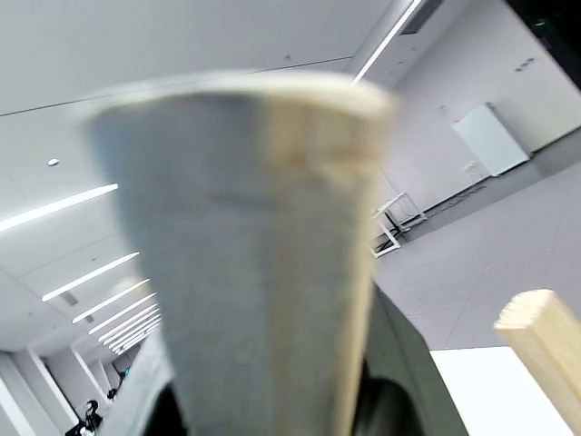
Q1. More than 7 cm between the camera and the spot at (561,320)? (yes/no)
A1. Yes

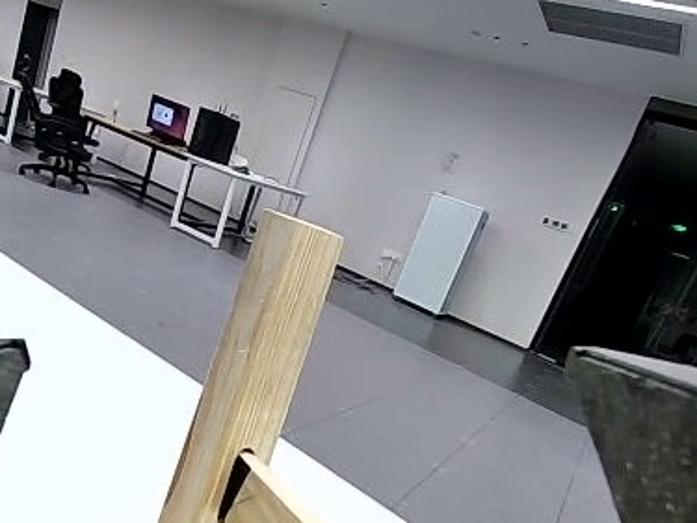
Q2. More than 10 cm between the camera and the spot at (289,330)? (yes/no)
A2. Yes

